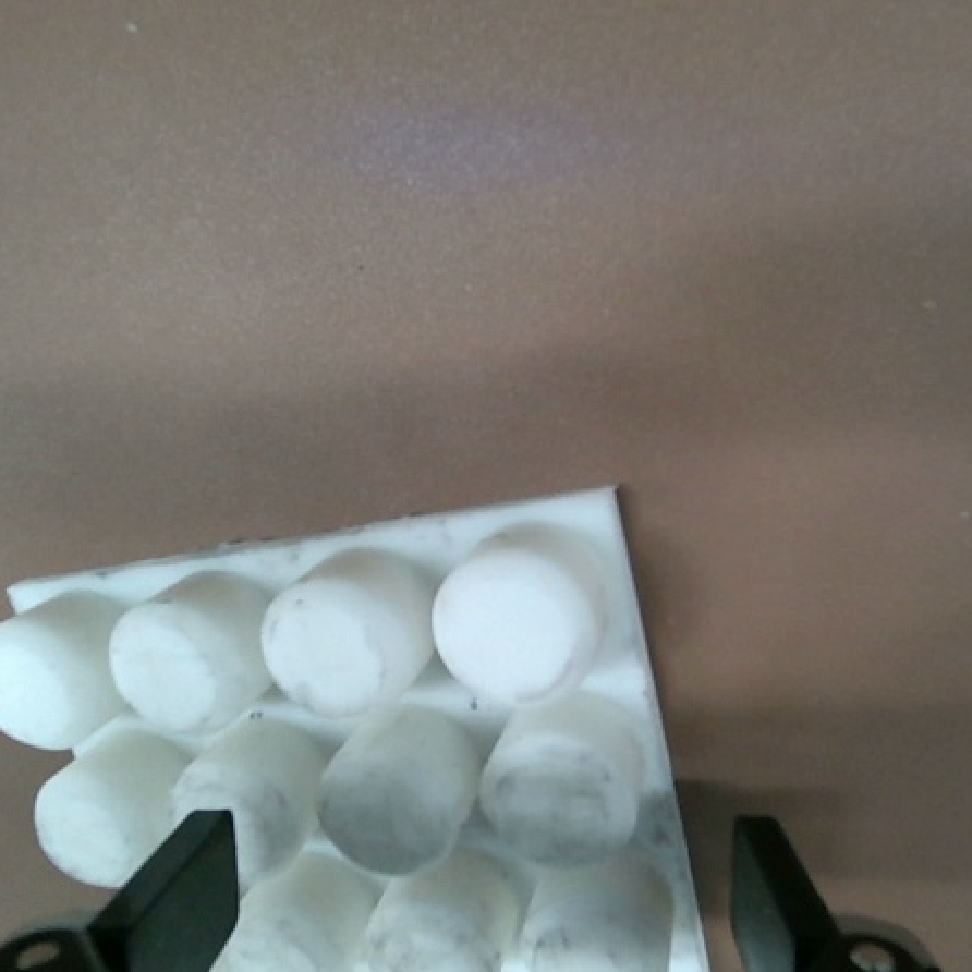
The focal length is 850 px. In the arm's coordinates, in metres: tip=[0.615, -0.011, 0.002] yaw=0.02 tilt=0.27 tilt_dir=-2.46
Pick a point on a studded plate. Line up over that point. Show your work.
Studded plate: at (389, 763)
Spot straight below the gripper: (497, 821)
Gap right in the image ≈ -0.016 m
Gap up in the image ≈ 0.020 m
Image right, in the arm's axes = (cos(yaw), sin(yaw)) = (cos(0.02), sin(0.02)) = (1.000, 0.020)
Image up, in the arm's axes = (-sin(yaw), cos(yaw)) = (-0.020, 1.000)
Move = gap right × image right + gap up × image up = -0.016 × (1.000, 0.020) + 0.020 × (-0.020, 1.000) = (-0.016, 0.020) m
New position = tip + move = (0.615, -0.011) + (-0.016, 0.020) = (0.599, 0.009) m
Length of the move = √((-0.016)² + 0.020²) = 0.026 m
Lined up before the move (within 0.02 m)? 0.026 ≥ 0.02, so no
